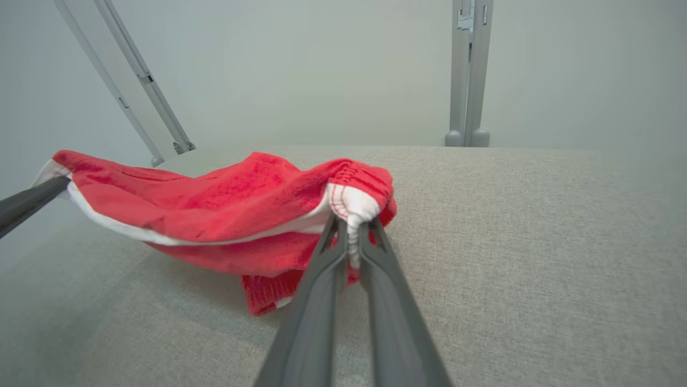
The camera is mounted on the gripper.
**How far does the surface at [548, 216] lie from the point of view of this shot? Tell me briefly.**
The depth is 21.8 centimeters.

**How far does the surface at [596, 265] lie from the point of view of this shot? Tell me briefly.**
The depth is 17.7 centimeters.

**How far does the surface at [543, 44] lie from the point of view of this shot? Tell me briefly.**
The depth is 47.8 centimeters.

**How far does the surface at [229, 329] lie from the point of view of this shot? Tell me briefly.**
The depth is 20.4 centimeters.

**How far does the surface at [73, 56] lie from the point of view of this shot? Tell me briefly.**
The depth is 65.0 centimeters.

